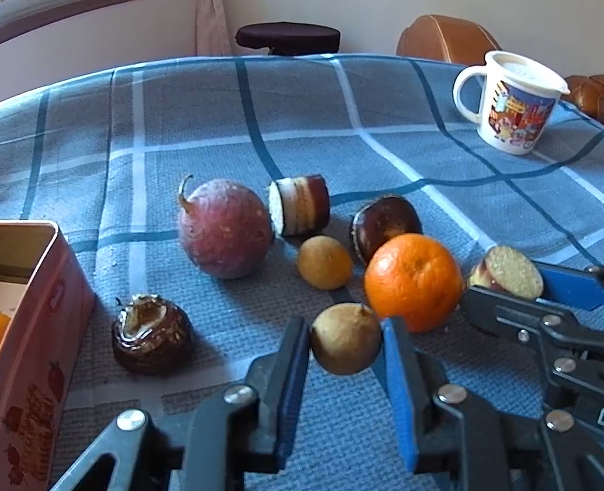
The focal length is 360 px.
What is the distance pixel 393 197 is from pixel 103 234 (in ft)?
0.610

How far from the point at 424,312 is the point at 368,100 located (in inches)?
10.65

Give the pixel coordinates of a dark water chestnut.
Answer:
[153,334]

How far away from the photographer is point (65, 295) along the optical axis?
143 millimetres

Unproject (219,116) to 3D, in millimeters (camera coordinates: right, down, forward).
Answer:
(-78, -117, 309)

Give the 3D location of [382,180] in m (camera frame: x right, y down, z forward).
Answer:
(0.063, -0.051, 0.271)

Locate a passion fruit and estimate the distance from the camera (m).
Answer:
(225, 227), 0.163 m

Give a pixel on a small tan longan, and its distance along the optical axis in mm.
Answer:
(346, 338), 113 mm

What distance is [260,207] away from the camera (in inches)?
6.97

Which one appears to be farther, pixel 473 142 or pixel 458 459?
pixel 473 142

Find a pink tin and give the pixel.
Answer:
(29,334)

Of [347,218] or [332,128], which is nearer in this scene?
[347,218]

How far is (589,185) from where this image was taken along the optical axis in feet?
0.937

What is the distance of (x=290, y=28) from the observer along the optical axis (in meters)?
1.820

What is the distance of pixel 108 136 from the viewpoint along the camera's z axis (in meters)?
0.276

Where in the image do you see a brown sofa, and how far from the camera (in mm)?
[450,38], 1074 mm

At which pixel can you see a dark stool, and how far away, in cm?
(289, 38), 170.6 cm

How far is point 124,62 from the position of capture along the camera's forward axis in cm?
140.9

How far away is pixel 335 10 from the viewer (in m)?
1.987

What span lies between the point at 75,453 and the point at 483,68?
456 millimetres

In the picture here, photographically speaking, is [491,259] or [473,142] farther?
[473,142]

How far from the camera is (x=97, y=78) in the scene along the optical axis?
0.936 feet

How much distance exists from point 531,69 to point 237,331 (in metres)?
0.408
